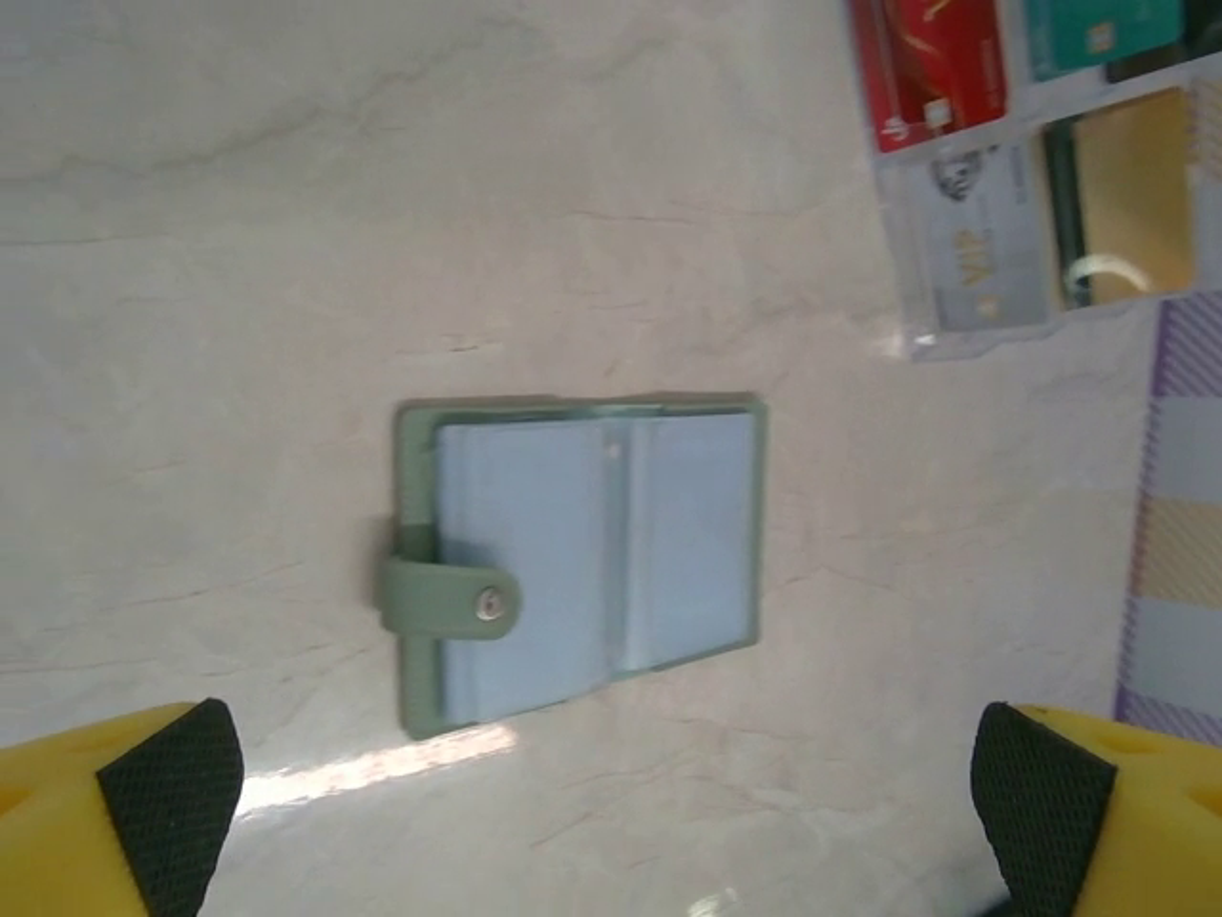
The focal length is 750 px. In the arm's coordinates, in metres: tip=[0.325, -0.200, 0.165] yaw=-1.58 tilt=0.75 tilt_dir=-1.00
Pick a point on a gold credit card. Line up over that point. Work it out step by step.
Gold credit card: pixel (1127, 191)
Where the gripper would land: (277, 560)
Gap right in the image: about 0.343 m
Gap up in the image: about 0.137 m
Image right, in the arm's axes = (cos(yaw), sin(yaw)) = (cos(-1.58), sin(-1.58)) = (-0.009, -1.000)
Image up, in the arm's axes = (-sin(yaw), cos(yaw)) = (1.000, -0.009)
Move = gap right * image right + gap up * image up = 0.343 * (-0.009, -1.000) + 0.137 * (1.000, -0.009) = (0.134, -0.344) m
New position = tip + move = (0.325, -0.200) + (0.134, -0.344) = (0.459, -0.544) m
Length of the move = sqrt(0.134^2 + (-0.344)^2) = 0.369 m
Lined up before the move (within 0.02 m)? 0.369 >= 0.02, so no
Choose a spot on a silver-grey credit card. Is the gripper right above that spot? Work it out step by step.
Silver-grey credit card: pixel (974, 239)
Where the gripper would land: (277, 560)
Gap right in the image: about 0.305 m
Gap up in the image: about 0.120 m
Image right, in the arm's axes = (cos(yaw), sin(yaw)) = (cos(-1.58), sin(-1.58)) = (-0.009, -1.000)
Image up, in the arm's axes = (-sin(yaw), cos(yaw)) = (1.000, -0.009)
Move = gap right * image right + gap up * image up = 0.305 * (-0.009, -1.000) + 0.120 * (1.000, -0.009) = (0.117, -0.306) m
New position = tip + move = (0.325, -0.200) + (0.117, -0.306) = (0.442, -0.506) m
Length of the move = sqrt(0.117^2 + (-0.306)^2) = 0.328 m
Lined up (within 0.02 m)? 0.328 >= 0.02, so no
